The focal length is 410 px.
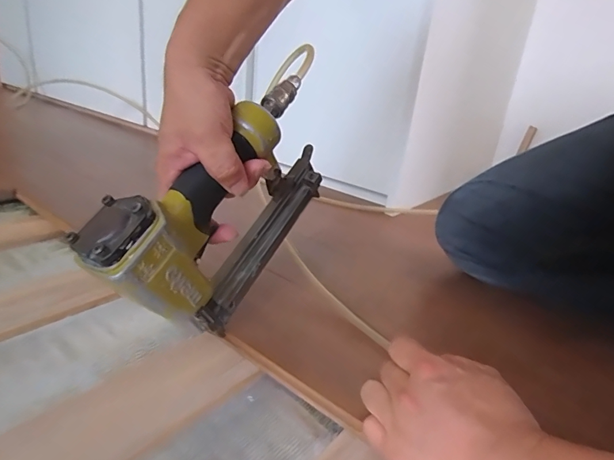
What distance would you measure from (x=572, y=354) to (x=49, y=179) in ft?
3.934

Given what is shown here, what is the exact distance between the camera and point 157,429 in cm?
31.8

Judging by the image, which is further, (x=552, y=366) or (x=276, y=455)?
(x=552, y=366)

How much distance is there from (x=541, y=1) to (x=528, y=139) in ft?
1.192

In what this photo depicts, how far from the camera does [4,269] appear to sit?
511 mm

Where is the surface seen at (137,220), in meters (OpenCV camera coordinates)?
(-0.115, -0.006, 0.281)

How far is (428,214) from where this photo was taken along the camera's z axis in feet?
2.618

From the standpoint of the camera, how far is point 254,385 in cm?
37.4

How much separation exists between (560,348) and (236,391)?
353 millimetres

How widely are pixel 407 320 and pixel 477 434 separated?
20.7 centimetres

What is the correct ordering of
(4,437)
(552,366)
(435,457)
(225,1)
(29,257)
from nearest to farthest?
(435,457) → (4,437) → (225,1) → (552,366) → (29,257)

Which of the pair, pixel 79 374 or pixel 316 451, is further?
pixel 79 374

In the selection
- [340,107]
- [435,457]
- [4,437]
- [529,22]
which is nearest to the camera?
[435,457]

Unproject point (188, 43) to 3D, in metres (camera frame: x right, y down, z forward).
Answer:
(-0.098, -0.154, 0.342)

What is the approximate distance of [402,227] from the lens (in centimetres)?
78.0

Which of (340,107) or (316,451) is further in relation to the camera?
(340,107)

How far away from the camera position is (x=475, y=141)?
44.36 inches

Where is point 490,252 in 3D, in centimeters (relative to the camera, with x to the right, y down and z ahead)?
(21.3, 2.6, 48.0)

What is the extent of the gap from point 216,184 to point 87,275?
0.264 m

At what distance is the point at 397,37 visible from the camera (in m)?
0.681

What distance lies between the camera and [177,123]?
0.326m

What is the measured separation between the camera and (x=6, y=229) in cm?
61.6

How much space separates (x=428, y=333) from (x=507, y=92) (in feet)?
3.142
